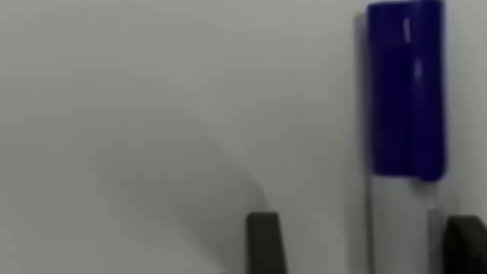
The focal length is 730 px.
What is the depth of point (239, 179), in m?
0.171
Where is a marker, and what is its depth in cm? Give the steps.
Position in the image: (403, 21)
Edges: (369, 207), (441, 206)
Apparent size = √((441 - 369)² + (207 - 206)²) = 72 px
Physical size ≈ 1.6 cm
Depth = focal length × physical size / apparent size = 730 × 1.6 / 72 = 16.2 cm
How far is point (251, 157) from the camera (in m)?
0.170
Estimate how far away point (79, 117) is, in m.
0.168
